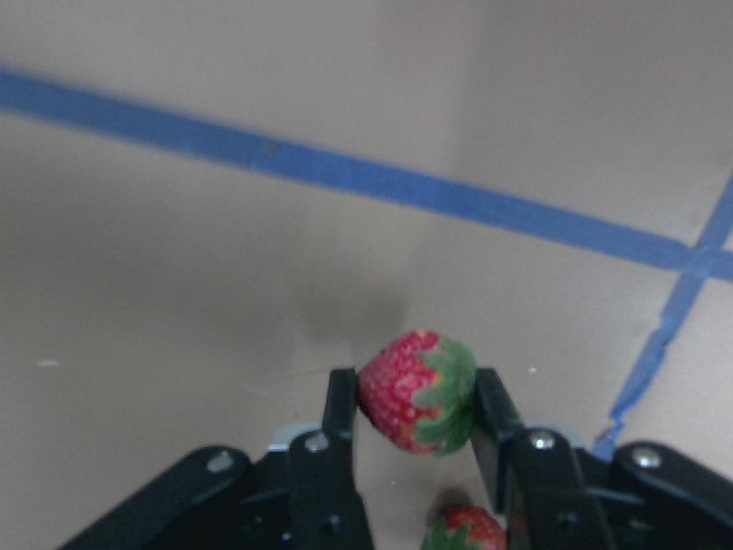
From the viewpoint of this photo, the held strawberry at (417, 391) is 132 mm away.
The scene depth at the spot at pixel (548, 81) is 131 mm.
In the real scene, the held strawberry at (417, 391) and the spot at pixel (54, 391) are separated by 102 mm, point to point.
